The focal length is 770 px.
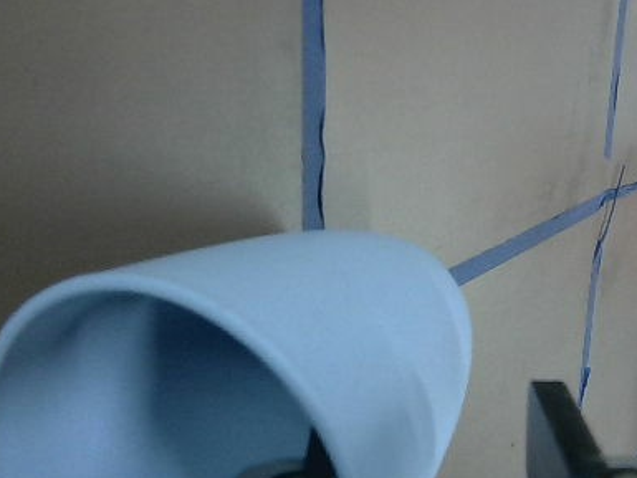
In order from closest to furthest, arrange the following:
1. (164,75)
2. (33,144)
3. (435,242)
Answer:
(33,144) < (164,75) < (435,242)

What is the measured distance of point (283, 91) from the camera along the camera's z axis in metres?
0.214

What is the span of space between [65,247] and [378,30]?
0.391 feet

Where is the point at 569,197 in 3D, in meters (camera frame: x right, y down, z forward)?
(0.129, -0.021, 0.387)

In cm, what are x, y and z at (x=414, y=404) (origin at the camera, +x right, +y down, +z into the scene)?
(2.0, 3.4, 15.9)

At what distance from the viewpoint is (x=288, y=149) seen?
22.1cm

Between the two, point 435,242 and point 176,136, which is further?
point 435,242

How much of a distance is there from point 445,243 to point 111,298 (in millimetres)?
159

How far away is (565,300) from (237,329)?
0.315 metres

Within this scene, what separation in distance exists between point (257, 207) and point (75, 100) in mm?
62

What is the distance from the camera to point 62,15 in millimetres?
162

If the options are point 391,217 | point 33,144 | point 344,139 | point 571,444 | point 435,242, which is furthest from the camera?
point 435,242

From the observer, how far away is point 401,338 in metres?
0.161

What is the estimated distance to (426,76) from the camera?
266 millimetres

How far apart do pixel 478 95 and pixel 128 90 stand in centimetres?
15.9

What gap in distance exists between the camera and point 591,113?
38.6cm

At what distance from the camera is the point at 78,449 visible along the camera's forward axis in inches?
6.64

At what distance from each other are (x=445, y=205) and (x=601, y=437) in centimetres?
30.0

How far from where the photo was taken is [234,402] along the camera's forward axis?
0.200m

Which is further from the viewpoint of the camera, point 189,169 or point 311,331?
point 189,169

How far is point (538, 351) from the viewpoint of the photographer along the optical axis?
0.393 m

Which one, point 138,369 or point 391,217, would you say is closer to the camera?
point 138,369

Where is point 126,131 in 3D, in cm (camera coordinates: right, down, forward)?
(-4.3, -2.4, 17.9)
